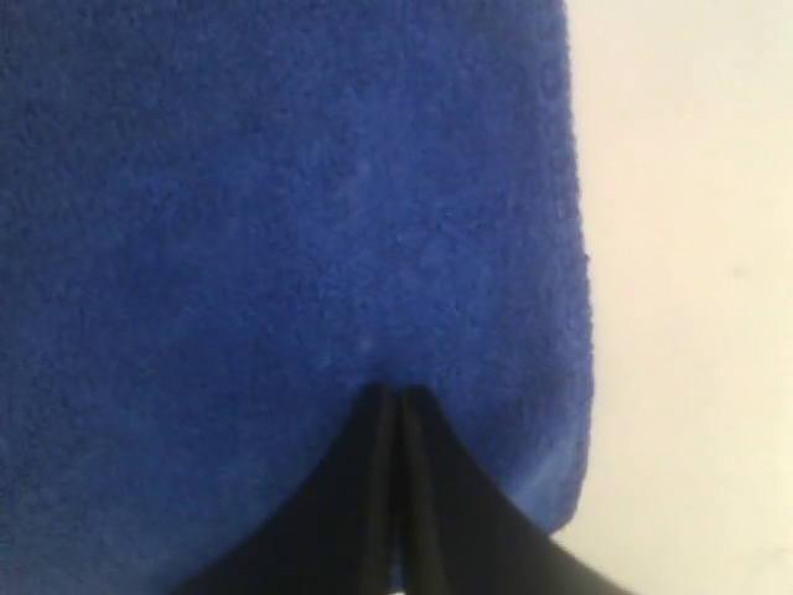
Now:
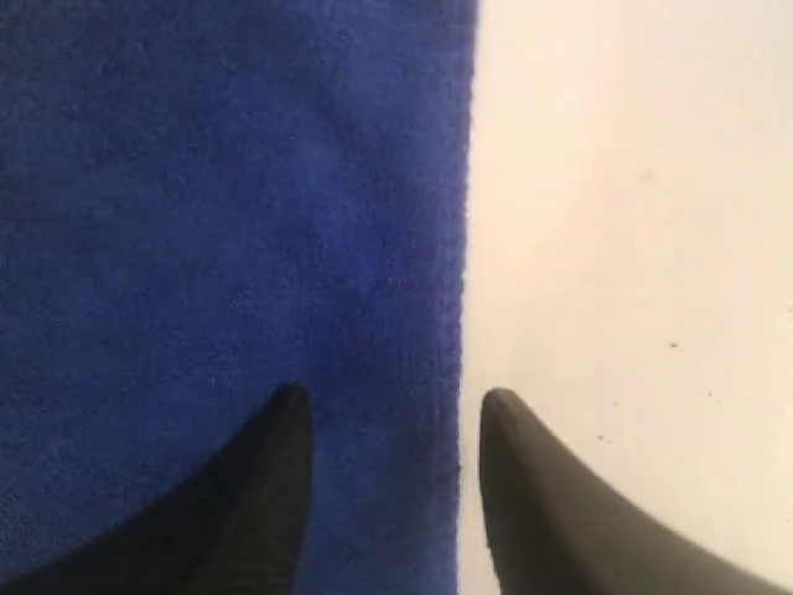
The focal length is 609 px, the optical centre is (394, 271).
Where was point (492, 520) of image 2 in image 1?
on the gripper
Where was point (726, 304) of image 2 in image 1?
out of view
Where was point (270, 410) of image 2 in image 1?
on the gripper
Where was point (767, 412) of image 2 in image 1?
out of view
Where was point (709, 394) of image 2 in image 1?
out of view
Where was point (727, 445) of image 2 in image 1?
out of view
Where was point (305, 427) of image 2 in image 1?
on the gripper
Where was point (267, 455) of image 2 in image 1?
on the gripper
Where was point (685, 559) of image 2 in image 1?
on the gripper
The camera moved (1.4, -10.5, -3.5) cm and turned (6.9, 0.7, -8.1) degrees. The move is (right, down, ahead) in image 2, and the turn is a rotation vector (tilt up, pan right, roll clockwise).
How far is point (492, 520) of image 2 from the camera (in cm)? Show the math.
Same point in image 1: it moves with the camera, so can't triangulate
Depth by eye ~ 10.5 cm
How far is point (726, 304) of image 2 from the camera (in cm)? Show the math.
Same point in image 1: out of view, so can't triangulate
Depth by eye ~ 13.3 cm
